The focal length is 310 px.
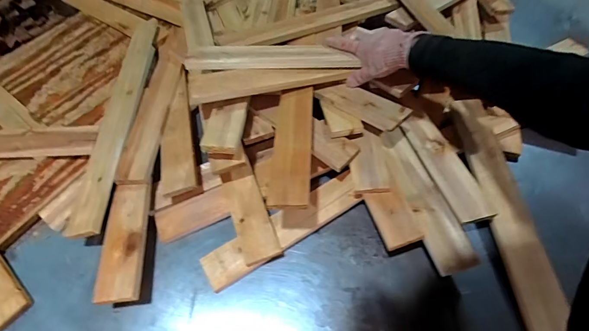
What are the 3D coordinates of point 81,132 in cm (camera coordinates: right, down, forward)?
(-41.4, -6.5, 60.3)

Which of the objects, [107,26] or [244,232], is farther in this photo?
[107,26]

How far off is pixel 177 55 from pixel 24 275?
1.669 feet

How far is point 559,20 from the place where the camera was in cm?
81.1

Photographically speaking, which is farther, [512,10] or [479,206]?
[512,10]

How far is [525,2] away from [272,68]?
697 millimetres

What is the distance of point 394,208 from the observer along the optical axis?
495 millimetres

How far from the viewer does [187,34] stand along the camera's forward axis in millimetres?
686

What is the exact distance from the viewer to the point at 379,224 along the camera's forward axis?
485 millimetres

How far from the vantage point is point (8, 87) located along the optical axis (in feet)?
2.412

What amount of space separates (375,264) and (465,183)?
20.0 cm

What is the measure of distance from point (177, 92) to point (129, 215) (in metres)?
0.282

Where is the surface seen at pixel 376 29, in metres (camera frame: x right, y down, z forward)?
(0.187, -0.308, 0.704)

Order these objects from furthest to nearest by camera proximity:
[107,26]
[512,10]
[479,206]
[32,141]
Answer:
[107,26] → [512,10] → [32,141] → [479,206]

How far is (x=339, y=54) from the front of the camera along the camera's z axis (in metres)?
0.552

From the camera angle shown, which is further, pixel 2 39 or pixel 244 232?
pixel 2 39

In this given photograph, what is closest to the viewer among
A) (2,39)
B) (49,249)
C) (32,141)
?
(49,249)

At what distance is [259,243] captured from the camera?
0.495 m

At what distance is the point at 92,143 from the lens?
59.4 cm

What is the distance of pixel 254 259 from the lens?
1.585ft

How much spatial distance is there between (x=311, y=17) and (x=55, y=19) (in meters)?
1.668

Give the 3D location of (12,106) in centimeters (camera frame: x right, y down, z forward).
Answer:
(-62.0, -13.0, 68.3)

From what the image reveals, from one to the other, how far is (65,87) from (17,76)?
0.475 feet
